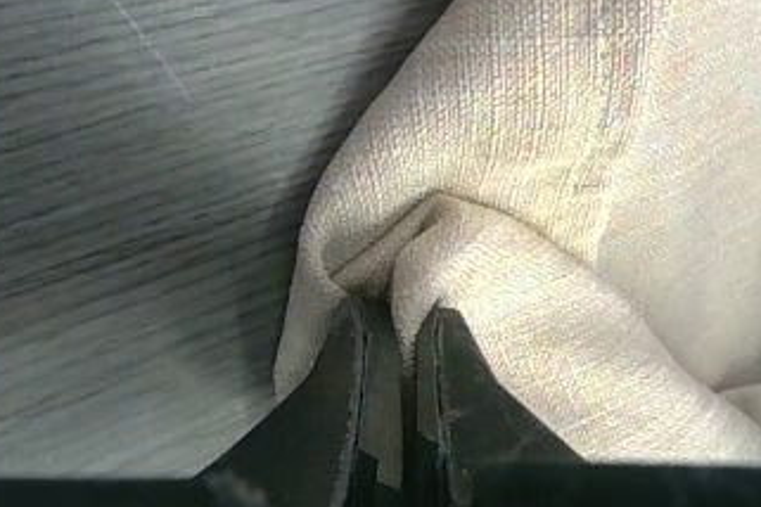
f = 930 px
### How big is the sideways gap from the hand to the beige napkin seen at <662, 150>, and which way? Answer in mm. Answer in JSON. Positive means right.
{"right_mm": 52}

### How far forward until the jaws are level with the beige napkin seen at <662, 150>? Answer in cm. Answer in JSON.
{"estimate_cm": 4.7}

